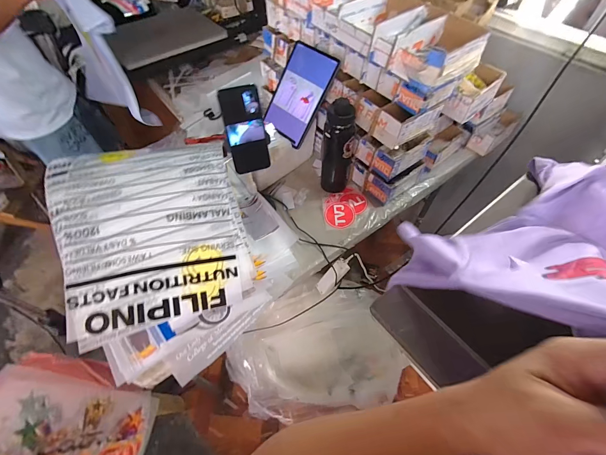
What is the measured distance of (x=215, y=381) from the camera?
1.271m

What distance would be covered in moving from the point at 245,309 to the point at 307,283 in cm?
50.8

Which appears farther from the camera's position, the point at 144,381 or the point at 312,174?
the point at 312,174

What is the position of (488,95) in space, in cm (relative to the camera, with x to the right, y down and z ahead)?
(51.6, -36.7, 82.0)

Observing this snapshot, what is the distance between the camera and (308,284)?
1162mm

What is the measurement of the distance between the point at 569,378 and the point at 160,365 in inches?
26.37

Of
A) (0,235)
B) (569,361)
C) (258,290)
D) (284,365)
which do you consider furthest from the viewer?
(0,235)

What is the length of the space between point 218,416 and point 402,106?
1.343 m

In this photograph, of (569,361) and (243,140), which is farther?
(243,140)

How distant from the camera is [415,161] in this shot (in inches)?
32.74

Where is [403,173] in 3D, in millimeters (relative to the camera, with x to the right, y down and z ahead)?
(286, -152, 833)

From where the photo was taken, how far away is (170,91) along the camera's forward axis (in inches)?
51.70

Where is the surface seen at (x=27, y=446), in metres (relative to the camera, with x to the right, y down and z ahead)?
(-0.652, 0.519, 0.696)

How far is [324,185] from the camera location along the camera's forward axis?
0.891 m

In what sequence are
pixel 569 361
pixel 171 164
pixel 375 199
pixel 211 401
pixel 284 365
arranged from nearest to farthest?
pixel 569 361 < pixel 171 164 < pixel 375 199 < pixel 284 365 < pixel 211 401

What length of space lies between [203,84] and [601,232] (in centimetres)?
139.2

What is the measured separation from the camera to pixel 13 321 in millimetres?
1569

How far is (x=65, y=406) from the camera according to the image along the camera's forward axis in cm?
76.8

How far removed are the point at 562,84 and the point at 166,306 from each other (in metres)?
1.152

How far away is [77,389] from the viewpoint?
0.802 m

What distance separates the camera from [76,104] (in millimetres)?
1285

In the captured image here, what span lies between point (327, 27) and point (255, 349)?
985 millimetres

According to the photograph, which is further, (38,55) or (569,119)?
(38,55)
